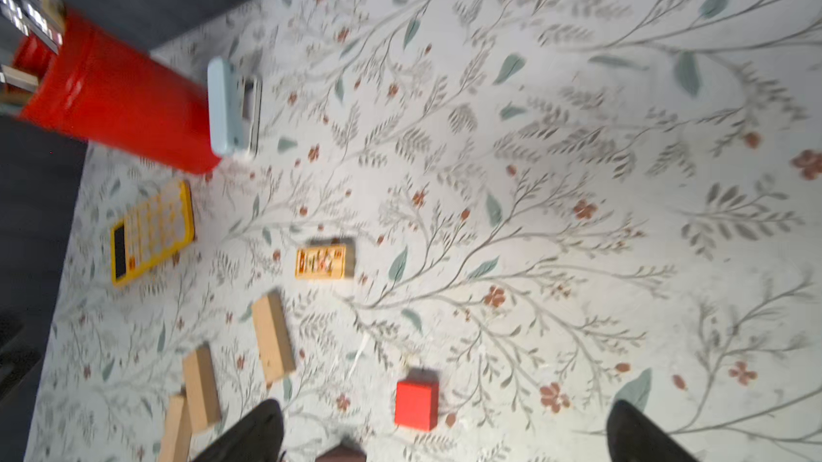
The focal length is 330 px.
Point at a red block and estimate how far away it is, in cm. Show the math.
Location: (419, 395)
Edges: (395, 404), (437, 406)
Size in pixels = sqrt((437 - 395)^2 + (406 - 404)^2) = 42 px
True size: about 3.3 cm
Depth = focal length * true size / size in pixels = 330 * 3.3 / 42 = 25.9 cm
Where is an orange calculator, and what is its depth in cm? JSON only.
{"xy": [152, 232], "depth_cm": 42.0}
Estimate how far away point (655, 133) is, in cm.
23.3
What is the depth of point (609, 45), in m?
0.256
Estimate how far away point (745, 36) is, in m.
0.222
